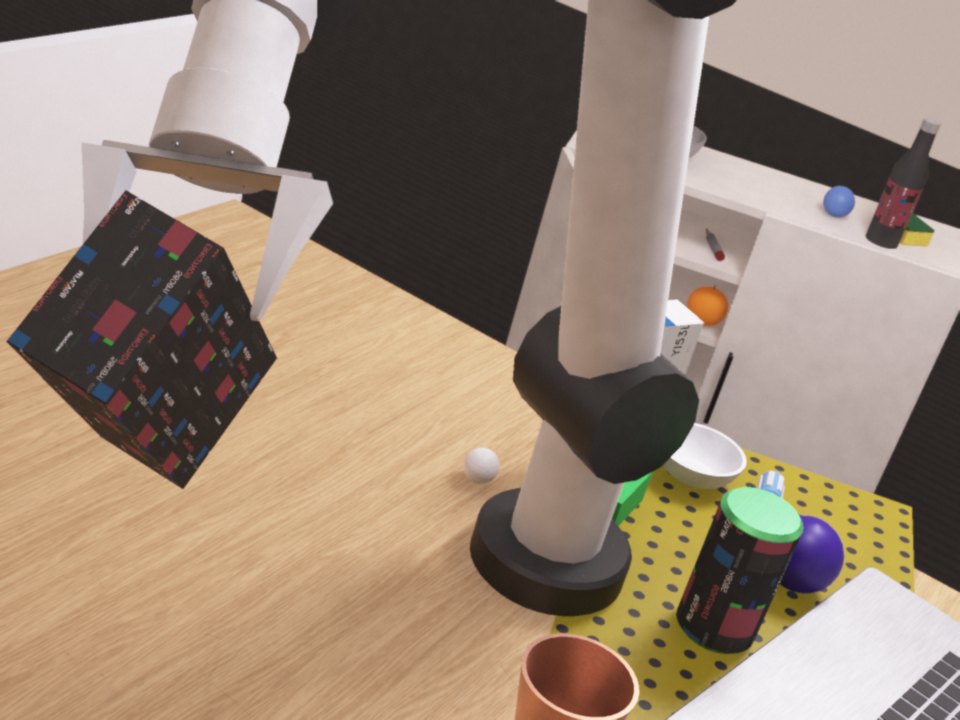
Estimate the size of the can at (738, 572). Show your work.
Actual size ≈ 13.3 cm
Opposite edges: (707, 649), (770, 493)
Size in pixels = √((770 - 707)² + (649 - 493)²) = 168 px
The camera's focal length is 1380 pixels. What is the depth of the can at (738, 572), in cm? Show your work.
Depth = focal length × actual size / size in pixels = 1380 × 13.3 / 168 = 109.2 cm
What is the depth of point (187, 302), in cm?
71.9
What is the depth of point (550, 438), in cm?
105.1
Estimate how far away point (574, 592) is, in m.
1.07
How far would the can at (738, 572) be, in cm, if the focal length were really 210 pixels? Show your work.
Depth = focal length × actual size / size in pixels = 210 × 13.3 / 168 = 16.6 cm
